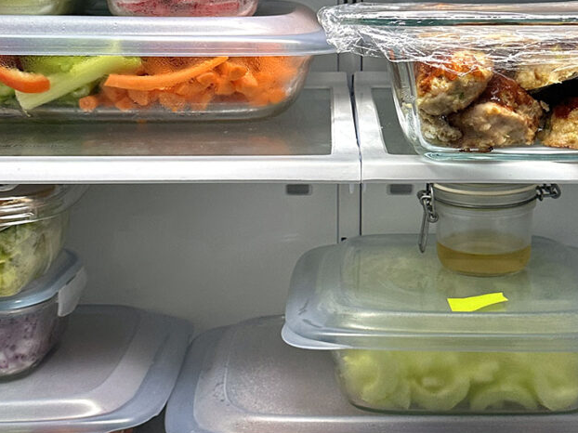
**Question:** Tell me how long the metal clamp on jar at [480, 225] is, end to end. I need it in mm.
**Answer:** 95

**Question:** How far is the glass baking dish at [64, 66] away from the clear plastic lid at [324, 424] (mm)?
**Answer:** 289

